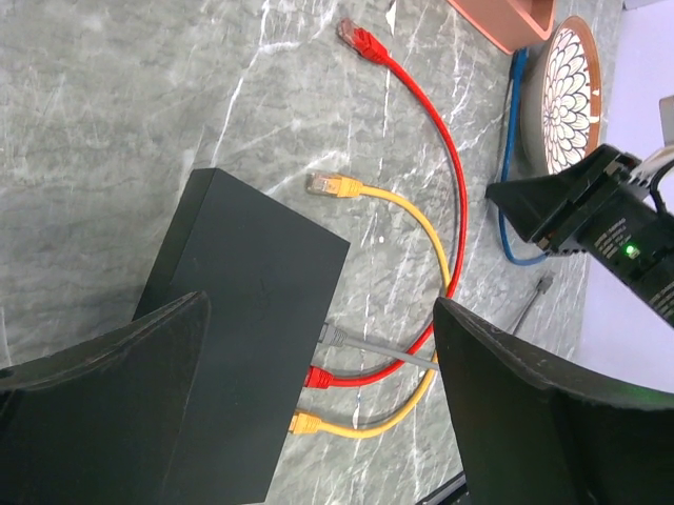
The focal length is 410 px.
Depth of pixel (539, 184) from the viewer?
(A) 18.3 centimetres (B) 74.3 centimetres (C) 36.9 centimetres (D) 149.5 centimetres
C
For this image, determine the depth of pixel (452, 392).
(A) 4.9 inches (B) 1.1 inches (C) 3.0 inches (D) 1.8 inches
A
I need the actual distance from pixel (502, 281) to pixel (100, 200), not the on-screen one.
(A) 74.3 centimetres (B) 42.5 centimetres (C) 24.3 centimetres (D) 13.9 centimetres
B
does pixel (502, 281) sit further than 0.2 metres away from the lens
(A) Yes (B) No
A
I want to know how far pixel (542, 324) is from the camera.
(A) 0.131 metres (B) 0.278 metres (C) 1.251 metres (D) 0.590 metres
D
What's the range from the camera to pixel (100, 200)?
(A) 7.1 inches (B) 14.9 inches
A
